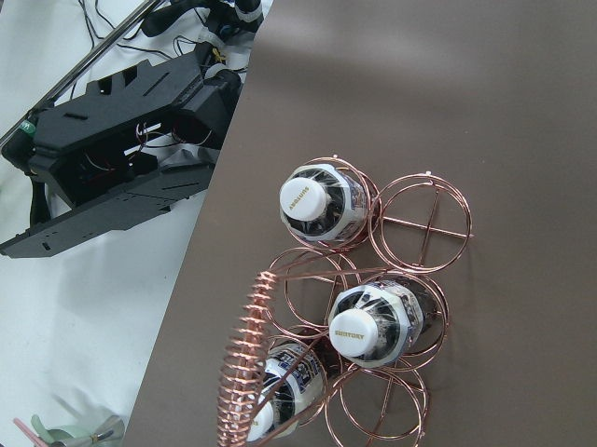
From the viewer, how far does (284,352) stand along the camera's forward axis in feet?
1.30

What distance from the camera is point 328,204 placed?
32.3cm

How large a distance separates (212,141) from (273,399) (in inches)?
16.17

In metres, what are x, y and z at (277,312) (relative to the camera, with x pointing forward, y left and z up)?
(0.539, 0.027, -0.107)

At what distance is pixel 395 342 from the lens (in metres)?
0.31

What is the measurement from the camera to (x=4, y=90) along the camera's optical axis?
0.86m

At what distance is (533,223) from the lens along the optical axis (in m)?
0.44

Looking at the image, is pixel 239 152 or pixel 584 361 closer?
pixel 584 361

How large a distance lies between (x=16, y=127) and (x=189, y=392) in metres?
0.56

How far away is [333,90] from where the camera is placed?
52.5 cm

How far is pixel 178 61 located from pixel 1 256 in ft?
1.83

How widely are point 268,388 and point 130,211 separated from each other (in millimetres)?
408

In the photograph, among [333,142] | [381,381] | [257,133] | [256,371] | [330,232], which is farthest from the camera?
[257,133]

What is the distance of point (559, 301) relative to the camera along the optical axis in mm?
433

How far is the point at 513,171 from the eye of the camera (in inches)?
17.80

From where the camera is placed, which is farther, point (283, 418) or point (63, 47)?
point (63, 47)

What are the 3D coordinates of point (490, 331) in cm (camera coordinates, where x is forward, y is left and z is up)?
(45.4, -20.0, -11.0)

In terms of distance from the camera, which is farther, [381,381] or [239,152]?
[239,152]

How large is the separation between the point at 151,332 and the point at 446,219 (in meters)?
0.51

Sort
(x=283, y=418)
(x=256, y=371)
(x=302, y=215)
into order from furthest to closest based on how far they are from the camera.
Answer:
(x=283, y=418)
(x=302, y=215)
(x=256, y=371)

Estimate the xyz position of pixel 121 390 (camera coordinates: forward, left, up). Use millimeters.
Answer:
(731, 299, -278)

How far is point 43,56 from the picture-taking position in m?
0.83

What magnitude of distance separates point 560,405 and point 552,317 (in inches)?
3.44
